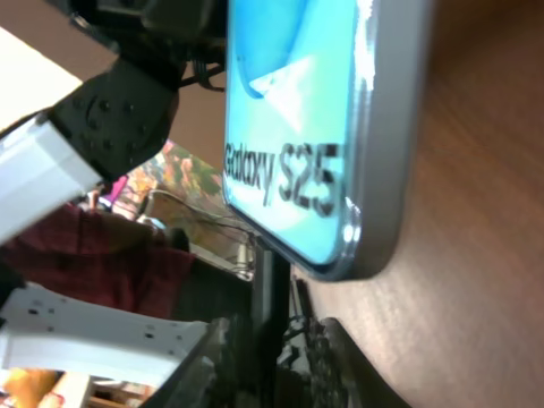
Checking the point at [399, 359] against the point at [212, 213], the farther from the camera turns out to be the point at [212, 213].
From the viewpoint of this photo, the point at [5, 214] is 25.3 cm away.
Comparing the point at [198, 166] with the point at [181, 384], the object at greater depth is the point at [198, 166].
The real-world distance between the point at [181, 384] and the point at [5, 214] is approximately 25.8 cm.
The z-distance from the camera to the point at [524, 146] is 40.5 cm.
The point at [212, 213] lies at a distance from the point at [399, 359] of about 243.7 cm.
The point at [193, 220] lies at roughly 259.9 cm from the camera.
